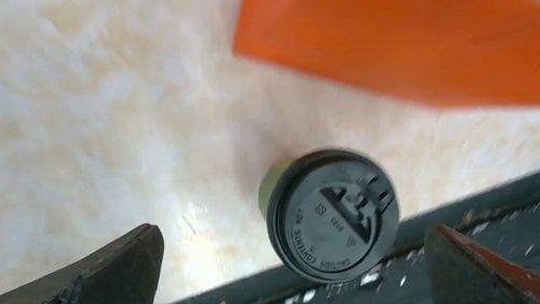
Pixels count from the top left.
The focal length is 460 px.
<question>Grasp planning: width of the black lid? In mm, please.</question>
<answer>85</answer>
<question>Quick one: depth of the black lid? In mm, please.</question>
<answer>293</answer>
